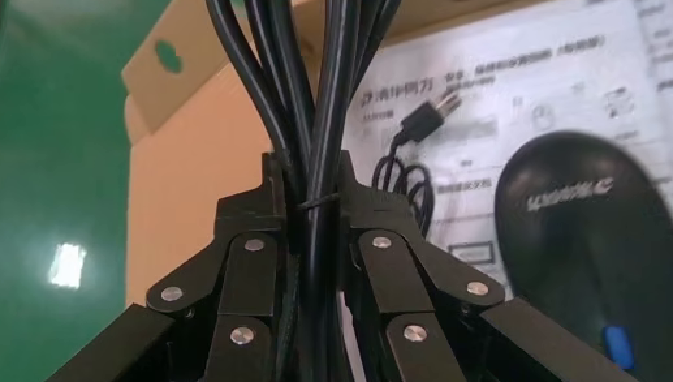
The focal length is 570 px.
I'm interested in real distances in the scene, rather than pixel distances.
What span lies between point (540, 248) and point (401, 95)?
101 millimetres

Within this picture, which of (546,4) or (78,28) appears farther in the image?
(78,28)

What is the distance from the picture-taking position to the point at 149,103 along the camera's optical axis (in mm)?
390

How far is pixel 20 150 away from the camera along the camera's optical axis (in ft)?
4.996

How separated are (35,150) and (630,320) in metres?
1.600

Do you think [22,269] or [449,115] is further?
[22,269]

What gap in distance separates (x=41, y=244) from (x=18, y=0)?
0.807 metres

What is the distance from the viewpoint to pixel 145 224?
0.419 m

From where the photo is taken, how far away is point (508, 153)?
0.270 meters

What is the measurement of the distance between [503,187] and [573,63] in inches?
2.61

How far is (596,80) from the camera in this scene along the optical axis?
10.29 inches

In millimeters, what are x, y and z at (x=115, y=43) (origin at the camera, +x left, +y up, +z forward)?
(607, 404, 1480)

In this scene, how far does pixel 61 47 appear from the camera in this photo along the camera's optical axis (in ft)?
5.078

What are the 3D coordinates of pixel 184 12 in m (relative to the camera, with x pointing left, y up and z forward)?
(0.089, 0.104, 0.319)

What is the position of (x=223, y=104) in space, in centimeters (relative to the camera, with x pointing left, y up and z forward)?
(7.0, 5.3, 34.0)

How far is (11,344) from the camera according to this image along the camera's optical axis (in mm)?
1396

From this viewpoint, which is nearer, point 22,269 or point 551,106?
point 551,106

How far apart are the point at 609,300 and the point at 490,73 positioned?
0.372ft

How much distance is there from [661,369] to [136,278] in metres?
0.335

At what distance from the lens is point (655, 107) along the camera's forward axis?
25.1 centimetres

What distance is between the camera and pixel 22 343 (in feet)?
4.534
